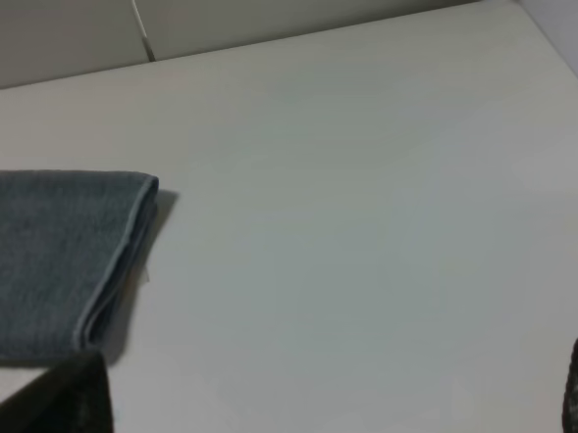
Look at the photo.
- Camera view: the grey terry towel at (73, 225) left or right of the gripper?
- Left.
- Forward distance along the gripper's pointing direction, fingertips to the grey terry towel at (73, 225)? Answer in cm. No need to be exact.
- About 36 cm.
